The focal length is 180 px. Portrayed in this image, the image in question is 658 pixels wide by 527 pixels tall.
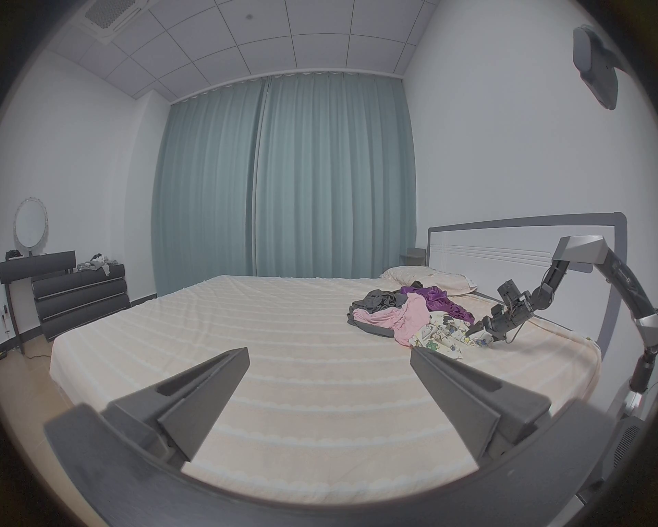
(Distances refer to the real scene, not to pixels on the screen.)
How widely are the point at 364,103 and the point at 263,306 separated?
7.702 feet

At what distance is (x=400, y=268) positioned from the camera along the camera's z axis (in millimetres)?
1420

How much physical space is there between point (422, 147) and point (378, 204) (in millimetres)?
781

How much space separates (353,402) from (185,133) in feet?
10.091

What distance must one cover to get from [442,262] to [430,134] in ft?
4.025

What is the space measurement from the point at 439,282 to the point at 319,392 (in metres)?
0.953

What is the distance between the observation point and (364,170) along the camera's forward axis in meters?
1.722

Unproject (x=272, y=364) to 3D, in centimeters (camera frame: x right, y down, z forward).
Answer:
(-14.5, 26.1, 41.3)

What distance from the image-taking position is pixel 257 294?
101.4cm

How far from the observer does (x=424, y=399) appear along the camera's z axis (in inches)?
11.08

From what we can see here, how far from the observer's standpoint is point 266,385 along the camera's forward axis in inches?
13.07

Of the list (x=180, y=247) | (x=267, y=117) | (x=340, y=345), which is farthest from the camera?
(x=180, y=247)

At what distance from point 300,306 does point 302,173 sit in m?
1.442

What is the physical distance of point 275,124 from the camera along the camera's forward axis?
1.639 meters

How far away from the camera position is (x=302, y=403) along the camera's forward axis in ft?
0.957

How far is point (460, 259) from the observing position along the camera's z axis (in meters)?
1.065

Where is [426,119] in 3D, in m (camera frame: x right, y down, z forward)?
(0.986, -1.442, 1.335)

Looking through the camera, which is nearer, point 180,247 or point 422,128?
point 422,128

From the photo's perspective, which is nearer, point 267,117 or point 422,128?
point 422,128

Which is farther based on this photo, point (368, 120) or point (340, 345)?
point (368, 120)

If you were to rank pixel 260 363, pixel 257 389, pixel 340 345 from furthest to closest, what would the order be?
1. pixel 340 345
2. pixel 260 363
3. pixel 257 389

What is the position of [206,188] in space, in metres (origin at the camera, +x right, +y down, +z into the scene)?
(-1.396, -0.864, 1.704)

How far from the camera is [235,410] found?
25.3 centimetres
